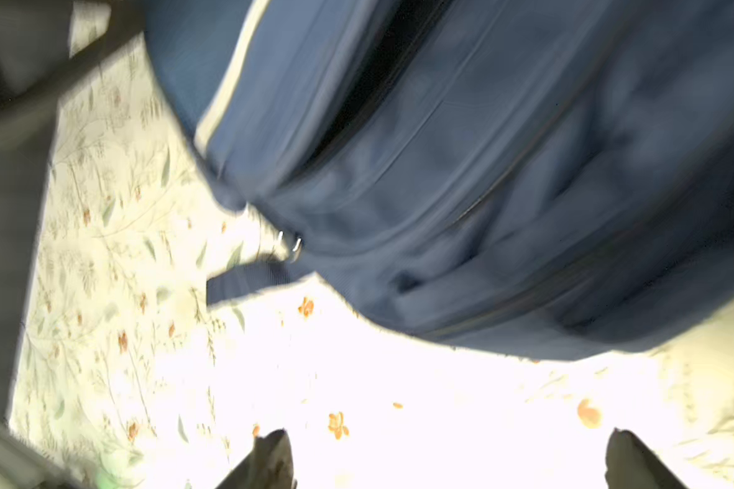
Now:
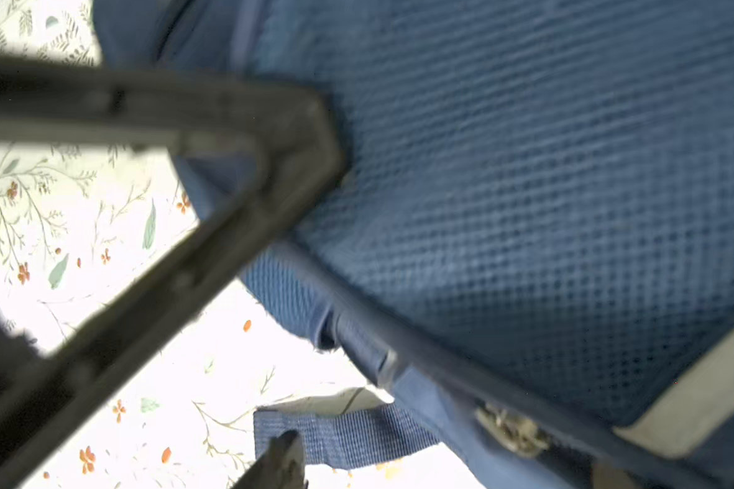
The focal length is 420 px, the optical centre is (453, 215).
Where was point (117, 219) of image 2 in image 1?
[145, 164]
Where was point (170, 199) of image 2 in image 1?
[178, 144]
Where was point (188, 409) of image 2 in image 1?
[185, 292]
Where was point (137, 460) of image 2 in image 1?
[153, 335]
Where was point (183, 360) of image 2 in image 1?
[183, 258]
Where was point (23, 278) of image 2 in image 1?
[85, 218]
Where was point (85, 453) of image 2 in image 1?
[120, 337]
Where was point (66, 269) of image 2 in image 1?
[112, 207]
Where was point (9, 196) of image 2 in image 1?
[77, 160]
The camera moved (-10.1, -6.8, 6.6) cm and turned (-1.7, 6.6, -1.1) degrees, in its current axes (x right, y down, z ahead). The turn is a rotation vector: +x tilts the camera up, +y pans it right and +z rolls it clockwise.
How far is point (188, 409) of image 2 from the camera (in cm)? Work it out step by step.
Same point in image 1: (185, 292)
Lens distortion: small, but non-square pixels can throw off triangulation
Estimated depth ≈ 26.2 cm
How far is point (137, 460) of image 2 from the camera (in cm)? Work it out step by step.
Same point in image 1: (153, 335)
Lens distortion: small, but non-square pixels can throw off triangulation
Estimated depth ≈ 27.5 cm
